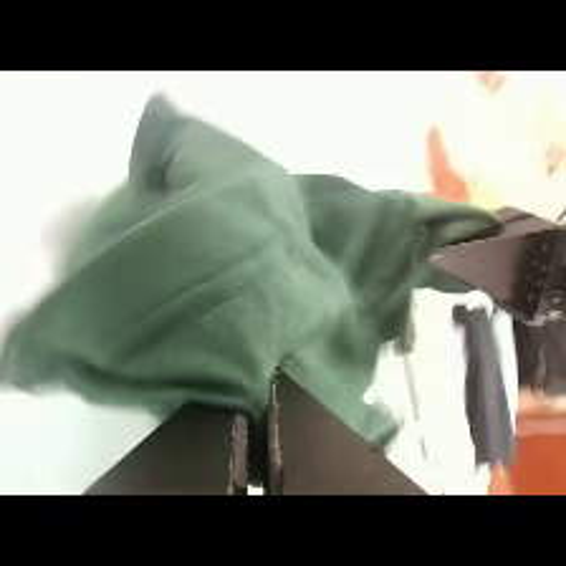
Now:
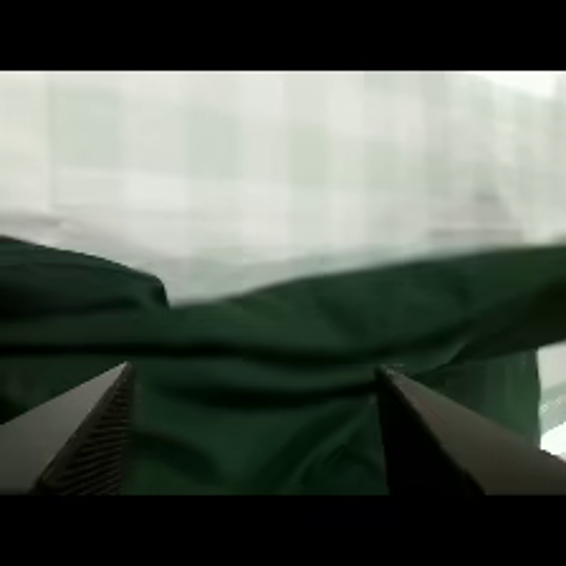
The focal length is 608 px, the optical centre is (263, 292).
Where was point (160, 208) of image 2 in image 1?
out of view
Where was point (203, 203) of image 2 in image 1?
out of view
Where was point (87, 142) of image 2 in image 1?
out of view
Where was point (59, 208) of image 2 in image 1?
out of view
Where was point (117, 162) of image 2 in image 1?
out of view
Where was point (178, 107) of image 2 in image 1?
out of view
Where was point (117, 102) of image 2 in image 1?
out of view
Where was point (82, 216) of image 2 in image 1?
out of view
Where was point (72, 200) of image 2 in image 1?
out of view
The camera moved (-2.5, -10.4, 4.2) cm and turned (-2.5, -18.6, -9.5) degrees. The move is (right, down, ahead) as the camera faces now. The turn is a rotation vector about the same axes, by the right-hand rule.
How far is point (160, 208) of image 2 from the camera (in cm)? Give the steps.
Same point in image 1: out of view, so can't triangulate
Depth by eye ≈ 31.8 cm
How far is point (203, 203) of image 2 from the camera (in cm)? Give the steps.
Same point in image 1: out of view, so can't triangulate
Depth by eye ≈ 33.6 cm
